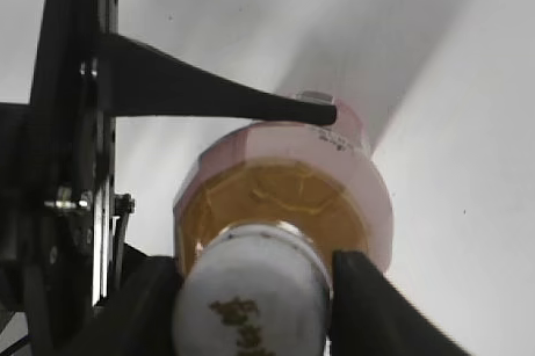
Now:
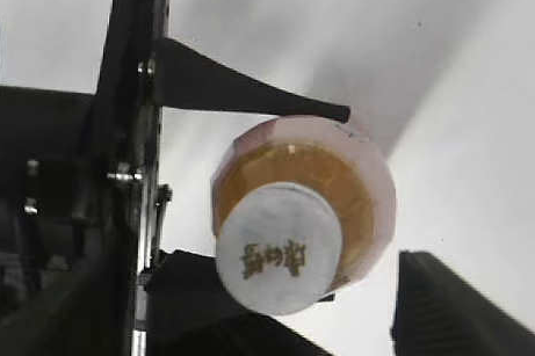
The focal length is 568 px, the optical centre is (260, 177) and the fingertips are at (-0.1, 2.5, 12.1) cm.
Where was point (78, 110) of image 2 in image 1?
[8, 126]
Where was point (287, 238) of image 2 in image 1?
[257, 323]
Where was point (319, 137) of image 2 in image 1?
[302, 155]
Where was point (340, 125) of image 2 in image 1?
[327, 134]
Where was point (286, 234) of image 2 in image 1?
[255, 318]
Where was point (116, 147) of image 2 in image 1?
[59, 164]
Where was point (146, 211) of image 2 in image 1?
[101, 232]
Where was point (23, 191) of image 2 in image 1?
out of view
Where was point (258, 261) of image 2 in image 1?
[223, 349]
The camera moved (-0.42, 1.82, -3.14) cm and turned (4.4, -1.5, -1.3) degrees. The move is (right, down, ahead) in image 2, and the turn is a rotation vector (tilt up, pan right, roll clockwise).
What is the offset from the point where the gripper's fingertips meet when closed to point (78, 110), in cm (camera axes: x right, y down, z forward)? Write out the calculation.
Match in image 1: (8, 126)
Lens distortion: small
Without the rotation = (8, 126) rotated by (-4.4, 1.5, 1.3) degrees = (27, 165)
Shift in y = 165 - 110 = 55 px
Pixels from centre = 165 - 177 = -12 px
Depth = (focal length · move down - pixels from centre · move ahead) / shift = (568 · 1.82 - (-12) · (-3.14)) / 55 = (1033.76 - 37.68) / 55 = 996.08 / 55 = 18.1 cm
Right of the camera = (x - centre x) · depth / focal length = (78 - 260) · 18.1 / 568 = -5.8 cm
Down from the camera = (y - centre y) · depth / focal length = (110 - 177) · 18.1 / 568 = -2.1 cm
Offset = (right, down, depth) - fingertips = (-5.8, -2.1, 18.1) - (-0.1, 2.5, 12.1) = (-5.7, -4.6, 6.0) cm
Between the fingers? no
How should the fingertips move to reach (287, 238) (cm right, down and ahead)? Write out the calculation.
Match in image 1: (257, 323)
Lens distortion: small
Without the rotation = (257, 323) rotated by (-4.4, 1.5, 1.3) degrees = (268, 371)
Shift in y = 371 - 238 = 133 px
Pixels from centre = 371 - 177 = 194 px
Depth = (focal length · move down - pixels from centre · move ahead) / shift = (568 · 1.82 - 194 · (-3.14)) / 133 = (1033.76 - (-609.16)) / 133 = 1642.92 / 133 = 12.4 cm
Right of the camera = (x - centre x) · depth / focal length = (287 - 260) · 12.4 / 568 = 0.6 cm
Down from the camera = (y - centre y) · depth / focal length = (238 - 177) · 12.4 / 568 = 1.3 cm
Offset = (right, down, depth) - fingertips = (0.6, 1.3, 12.4) - (-0.1, 2.5, 12.1) = (0.7, -1.2, 0.3) cm
Between the fingers? maybe
